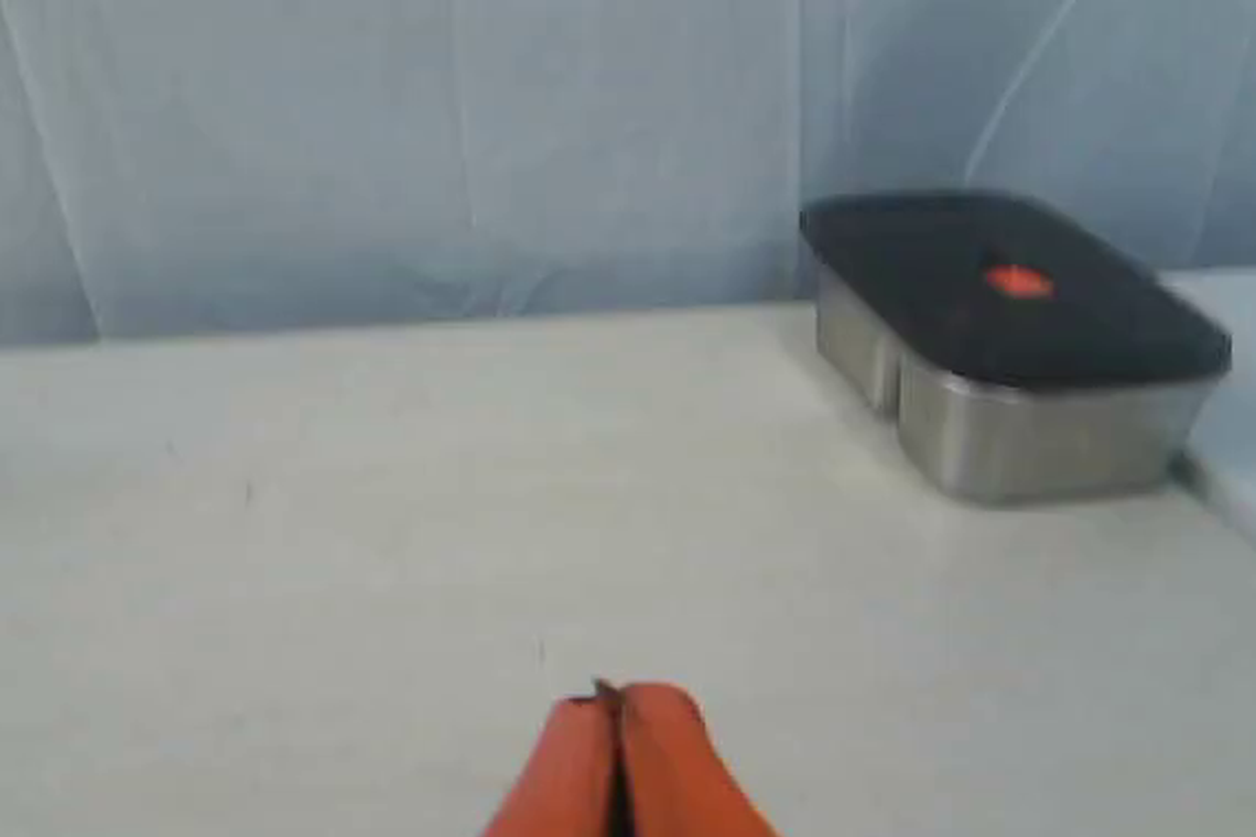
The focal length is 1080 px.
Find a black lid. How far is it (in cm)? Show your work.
Position in the image: (1008, 335)
Opposite edges: (826, 263), (1209, 322)
Size in pixels = √((1209 − 826)² + (322 − 263)²) = 388 px
True size ≈ 18.8 cm
Distance from the camera = focal length × true size ÷ size in pixels = 1080 × 18.8 ÷ 388 = 52.3 cm
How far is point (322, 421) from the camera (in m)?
0.578
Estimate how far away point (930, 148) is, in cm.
71.7
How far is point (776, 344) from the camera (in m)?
0.666
